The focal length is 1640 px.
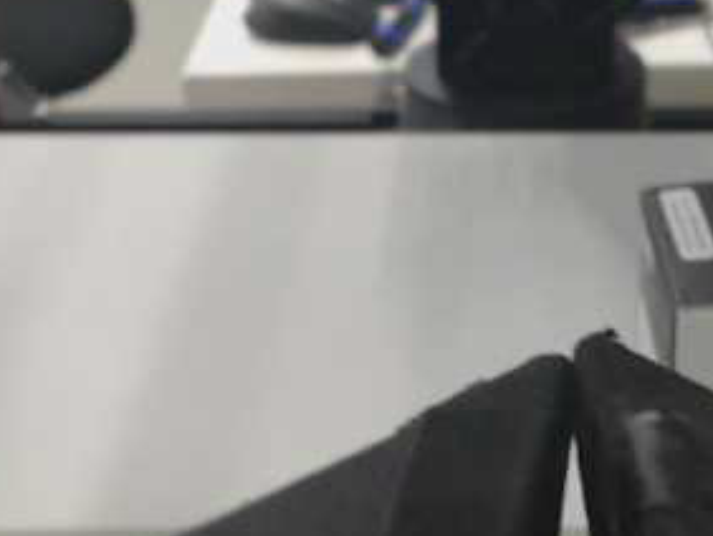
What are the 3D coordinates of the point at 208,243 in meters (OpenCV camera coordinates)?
(-0.043, -0.007, 0.486)

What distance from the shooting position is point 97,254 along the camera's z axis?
1.588 ft

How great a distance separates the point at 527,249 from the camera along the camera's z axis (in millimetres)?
471

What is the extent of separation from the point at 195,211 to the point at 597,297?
13.3 centimetres

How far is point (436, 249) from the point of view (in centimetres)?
47.4

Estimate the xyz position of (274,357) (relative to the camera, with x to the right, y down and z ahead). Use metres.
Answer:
(-0.021, 0.023, 0.425)

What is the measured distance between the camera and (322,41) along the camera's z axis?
1277 millimetres

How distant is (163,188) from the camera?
1.716 feet

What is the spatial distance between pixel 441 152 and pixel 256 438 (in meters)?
0.172

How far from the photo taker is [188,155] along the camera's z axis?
54.4 centimetres

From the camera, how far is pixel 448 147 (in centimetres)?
53.9

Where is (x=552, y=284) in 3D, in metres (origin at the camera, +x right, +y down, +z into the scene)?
(0.054, 0.004, 0.451)

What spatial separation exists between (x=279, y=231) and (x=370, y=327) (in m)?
0.067

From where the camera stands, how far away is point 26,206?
51.8 cm

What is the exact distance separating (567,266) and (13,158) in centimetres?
19.6

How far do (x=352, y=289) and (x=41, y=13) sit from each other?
1000 millimetres

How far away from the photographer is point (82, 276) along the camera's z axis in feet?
1.547
